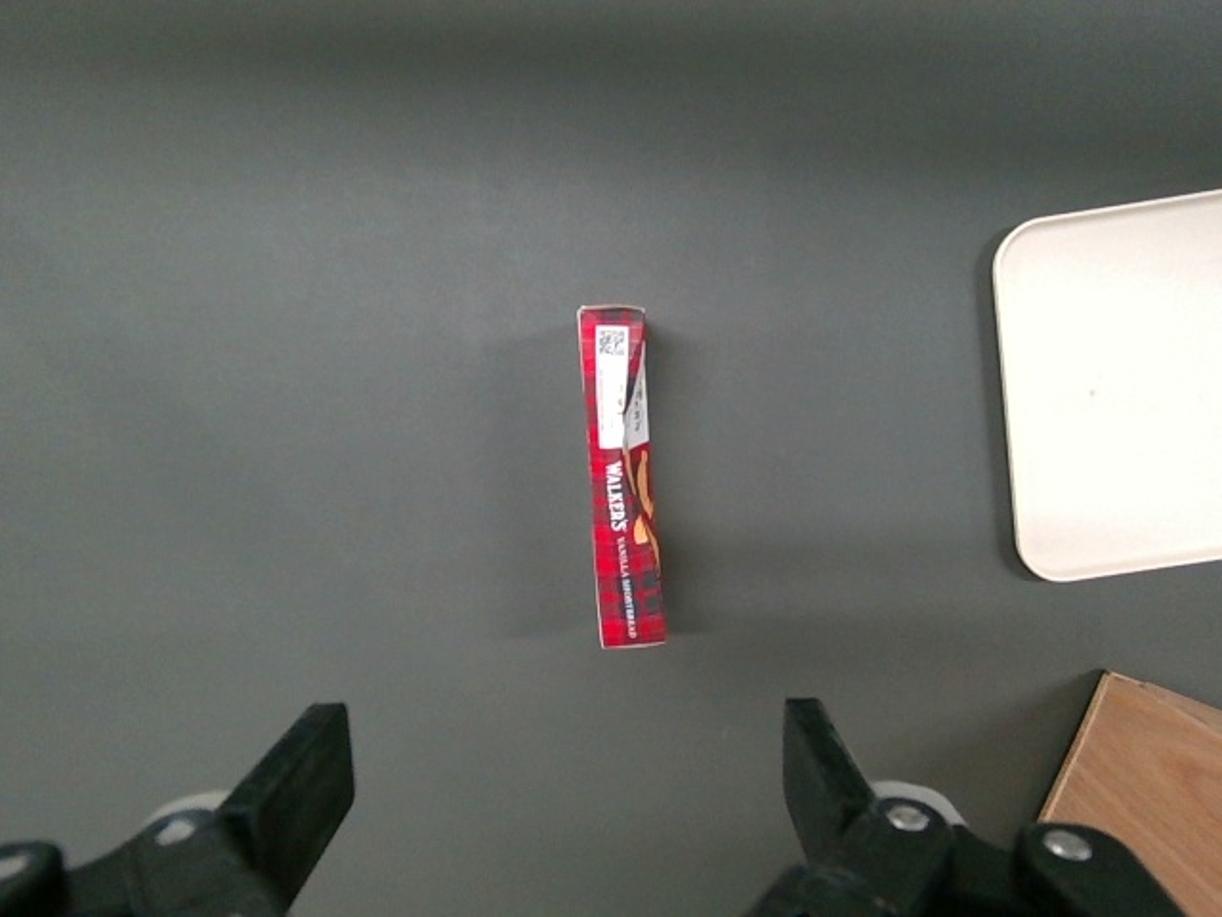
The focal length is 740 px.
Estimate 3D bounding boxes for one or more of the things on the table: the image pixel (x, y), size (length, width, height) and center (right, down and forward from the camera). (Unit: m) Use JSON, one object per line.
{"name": "red plaid shortbread box", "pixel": [611, 339], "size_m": [0.213, 0.040, 0.109], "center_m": [0.007, 0.011, 0.498]}

